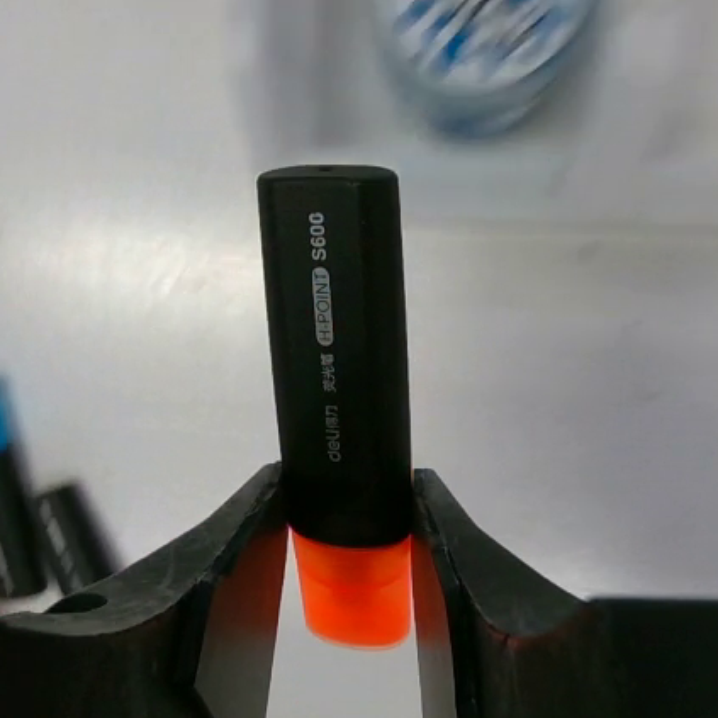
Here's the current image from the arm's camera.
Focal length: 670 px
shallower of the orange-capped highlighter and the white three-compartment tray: The orange-capped highlighter
